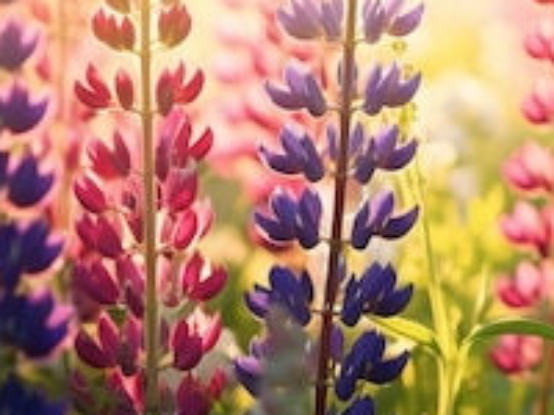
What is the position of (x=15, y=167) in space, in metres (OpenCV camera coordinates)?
(-0.29, -0.05, 1.82)

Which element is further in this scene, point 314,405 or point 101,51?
point 101,51

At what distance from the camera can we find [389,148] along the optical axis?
2.11 meters

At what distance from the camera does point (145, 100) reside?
1945 mm

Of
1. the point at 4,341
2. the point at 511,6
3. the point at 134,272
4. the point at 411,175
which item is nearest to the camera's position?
the point at 4,341

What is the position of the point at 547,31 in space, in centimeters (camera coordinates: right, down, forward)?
(49, -32, 282)

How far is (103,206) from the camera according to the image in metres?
2.08

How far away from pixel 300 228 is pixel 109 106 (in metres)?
0.30

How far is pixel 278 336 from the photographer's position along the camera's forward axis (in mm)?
1519

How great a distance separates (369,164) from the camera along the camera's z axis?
2.08 meters

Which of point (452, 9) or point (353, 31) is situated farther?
point (452, 9)

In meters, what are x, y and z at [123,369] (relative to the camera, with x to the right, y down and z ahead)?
(-0.20, 0.21, 2.09)

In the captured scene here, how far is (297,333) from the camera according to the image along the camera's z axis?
1.74 m

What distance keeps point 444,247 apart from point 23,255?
5.35 feet

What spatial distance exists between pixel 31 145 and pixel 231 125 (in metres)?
1.22

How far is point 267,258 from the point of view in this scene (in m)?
3.68

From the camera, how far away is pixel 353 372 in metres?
2.08

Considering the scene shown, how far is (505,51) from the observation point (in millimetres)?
6269

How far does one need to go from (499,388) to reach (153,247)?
1385mm

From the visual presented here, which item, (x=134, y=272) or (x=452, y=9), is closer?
(x=134, y=272)

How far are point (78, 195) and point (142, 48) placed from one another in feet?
0.77

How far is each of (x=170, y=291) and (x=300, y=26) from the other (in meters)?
0.40

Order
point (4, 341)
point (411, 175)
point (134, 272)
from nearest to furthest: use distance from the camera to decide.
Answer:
point (4, 341) < point (134, 272) < point (411, 175)
